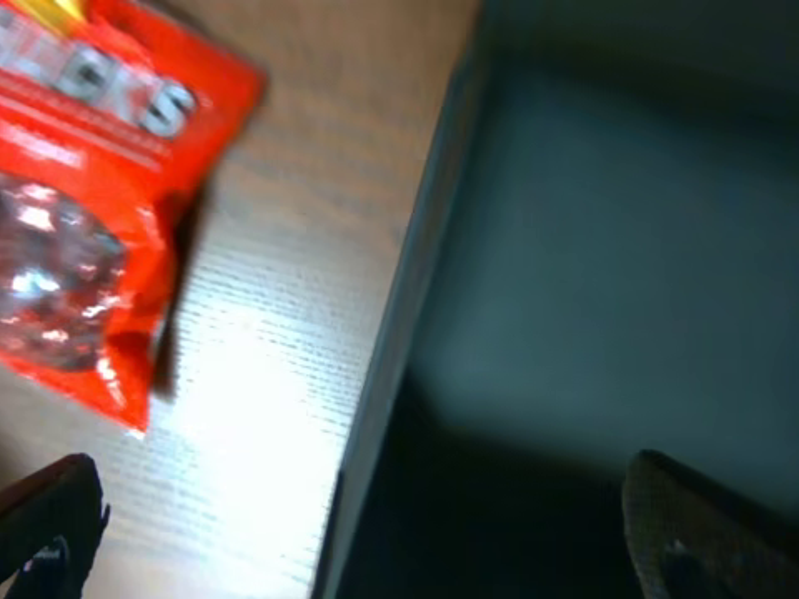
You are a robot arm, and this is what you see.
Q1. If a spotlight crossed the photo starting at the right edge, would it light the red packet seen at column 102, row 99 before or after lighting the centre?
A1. after

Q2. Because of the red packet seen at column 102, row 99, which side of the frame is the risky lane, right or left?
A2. left

